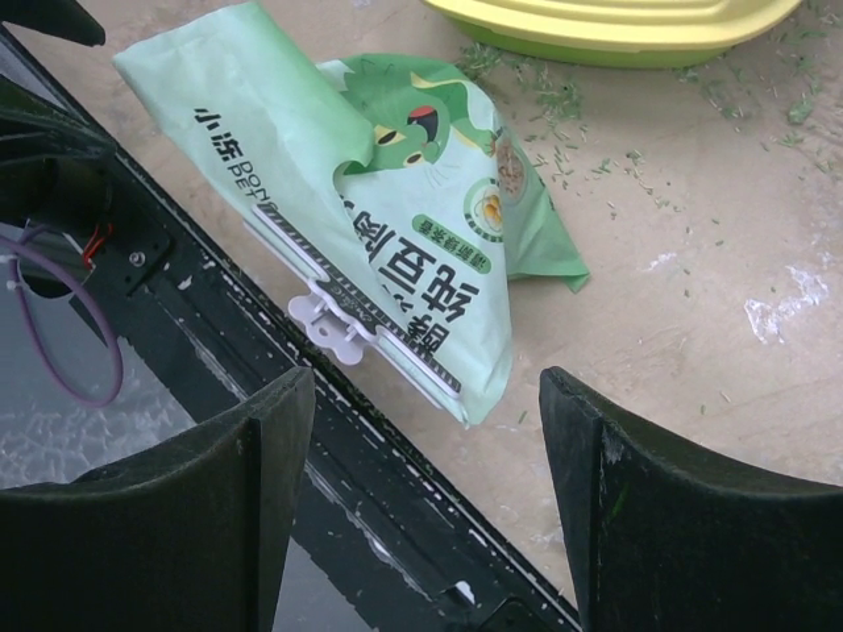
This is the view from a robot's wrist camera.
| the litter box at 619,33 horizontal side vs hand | right |
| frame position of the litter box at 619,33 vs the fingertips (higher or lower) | higher |
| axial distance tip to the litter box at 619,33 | 26.3 centimeters |
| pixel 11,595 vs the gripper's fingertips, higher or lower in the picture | lower |
